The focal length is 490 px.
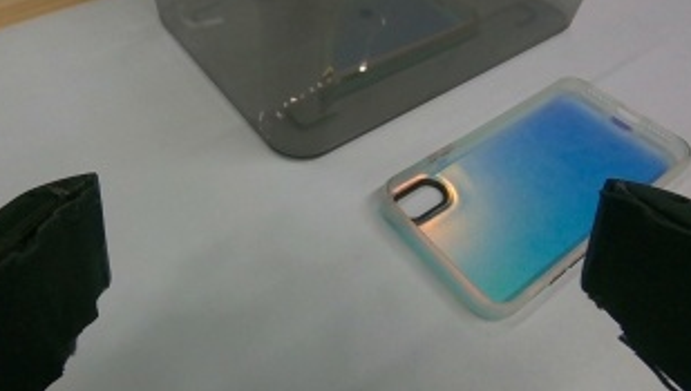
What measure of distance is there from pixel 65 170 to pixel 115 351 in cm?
9.7

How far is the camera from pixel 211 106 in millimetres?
255

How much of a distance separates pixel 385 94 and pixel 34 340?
0.196 m

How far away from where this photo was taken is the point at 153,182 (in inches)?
8.77

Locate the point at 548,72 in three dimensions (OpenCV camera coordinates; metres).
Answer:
(0.118, -0.072, 0.292)

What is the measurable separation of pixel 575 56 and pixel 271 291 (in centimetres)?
23.4

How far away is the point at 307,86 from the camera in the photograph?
20.0 centimetres

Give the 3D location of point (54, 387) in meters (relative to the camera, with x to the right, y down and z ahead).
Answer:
(-0.104, 0.069, 0.166)

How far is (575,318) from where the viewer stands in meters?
0.201

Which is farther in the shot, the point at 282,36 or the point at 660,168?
the point at 660,168

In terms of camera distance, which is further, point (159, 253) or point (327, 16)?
point (159, 253)

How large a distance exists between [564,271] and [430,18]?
122 millimetres

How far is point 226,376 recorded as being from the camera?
0.175 metres

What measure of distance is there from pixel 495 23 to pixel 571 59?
7.3cm

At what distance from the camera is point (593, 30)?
1.054ft

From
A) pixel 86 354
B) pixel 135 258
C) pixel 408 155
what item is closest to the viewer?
pixel 86 354

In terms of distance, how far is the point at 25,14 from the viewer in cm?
32.5

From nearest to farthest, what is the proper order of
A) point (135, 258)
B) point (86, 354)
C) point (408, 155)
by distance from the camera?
point (86, 354) < point (135, 258) < point (408, 155)

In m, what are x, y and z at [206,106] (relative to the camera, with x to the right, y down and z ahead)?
(-0.075, -0.048, 0.254)

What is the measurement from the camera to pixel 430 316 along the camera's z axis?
0.643 feet

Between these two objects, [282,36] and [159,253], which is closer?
[282,36]

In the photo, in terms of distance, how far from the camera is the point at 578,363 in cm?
19.0

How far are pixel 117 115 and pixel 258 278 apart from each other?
4.88 inches
